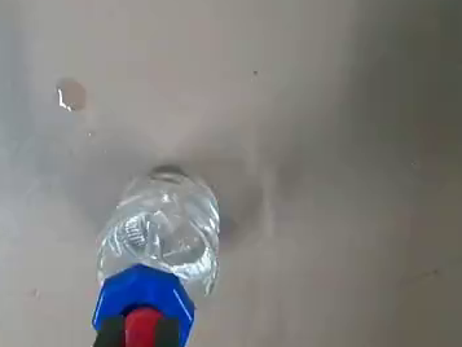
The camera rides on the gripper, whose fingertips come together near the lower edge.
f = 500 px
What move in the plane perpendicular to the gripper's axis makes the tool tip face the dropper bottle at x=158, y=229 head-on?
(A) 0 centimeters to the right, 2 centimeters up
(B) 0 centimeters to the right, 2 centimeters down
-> (A)
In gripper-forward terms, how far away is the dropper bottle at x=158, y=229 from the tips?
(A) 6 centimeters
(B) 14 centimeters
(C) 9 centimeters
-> (A)
